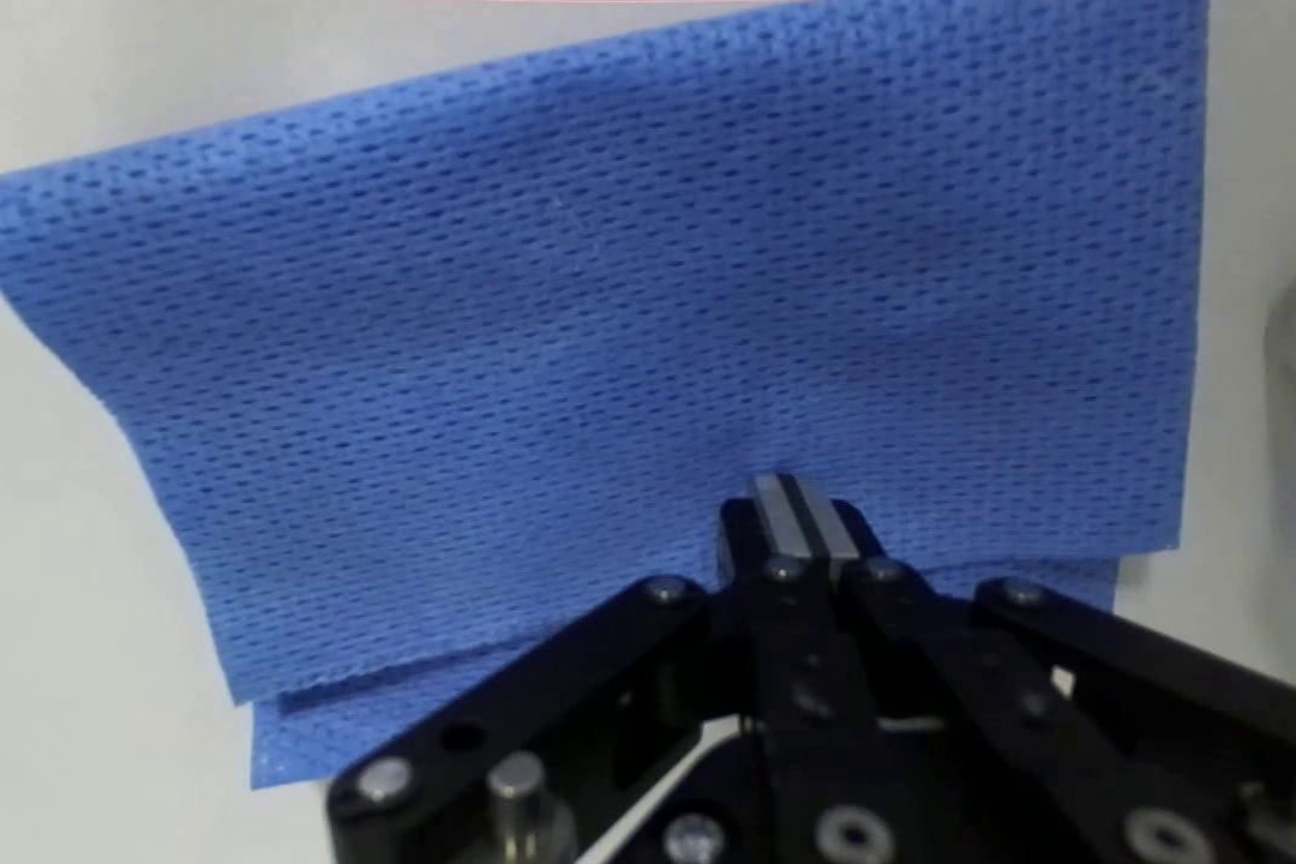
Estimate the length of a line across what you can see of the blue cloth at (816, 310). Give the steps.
Real size ≈ 18.9 cm
Endpoints: (143, 464), (1199, 223)
Apparent size = sqrt((1199 - 143)^2 + (464 - 223)^2) = 1083 px
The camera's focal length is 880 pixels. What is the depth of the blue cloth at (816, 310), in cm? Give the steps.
Depth = focal length * real size / apparent size = 880 * 18.9 / 1083 = 15.4 cm
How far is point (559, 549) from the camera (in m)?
0.176
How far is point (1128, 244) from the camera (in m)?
0.150
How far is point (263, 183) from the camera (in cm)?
13.6
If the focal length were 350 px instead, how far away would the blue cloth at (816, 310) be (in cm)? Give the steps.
Depth = focal length * real size / apparent size = 350 * 18.9 / 1083 = 6.1 cm
